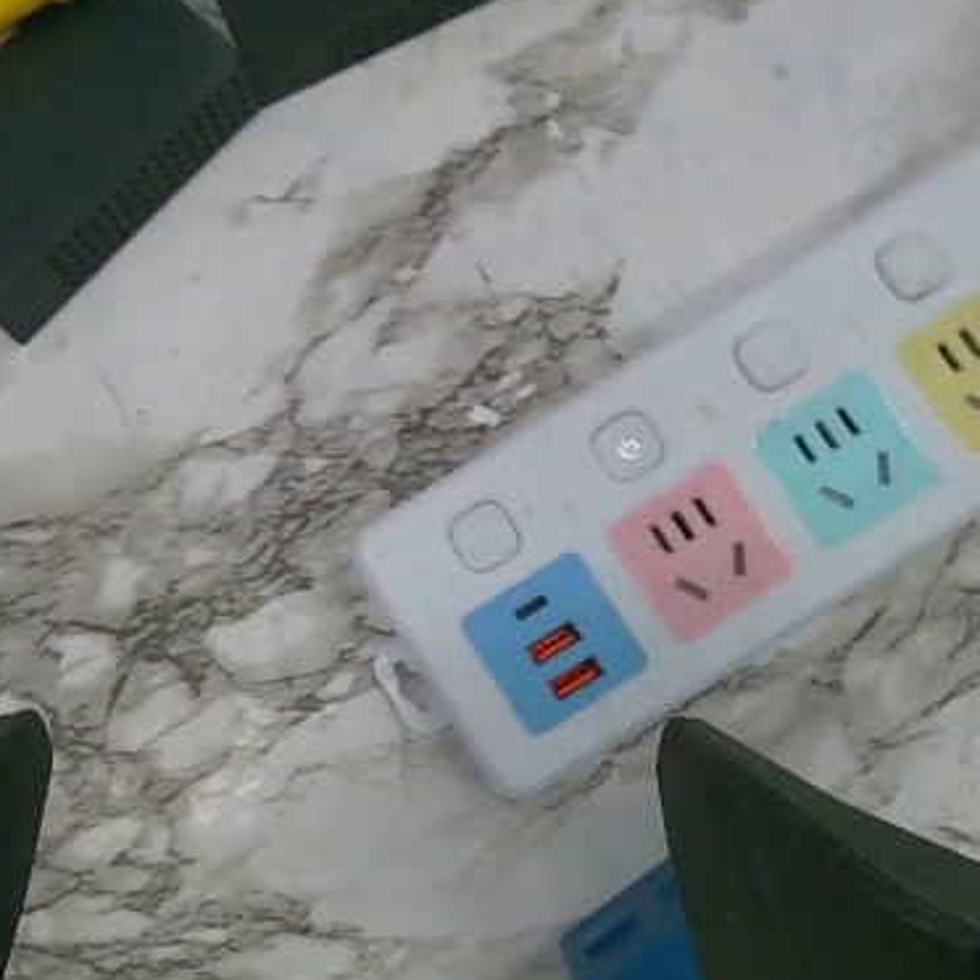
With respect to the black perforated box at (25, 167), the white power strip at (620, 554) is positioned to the right in the frame.
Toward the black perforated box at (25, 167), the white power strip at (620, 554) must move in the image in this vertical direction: up.
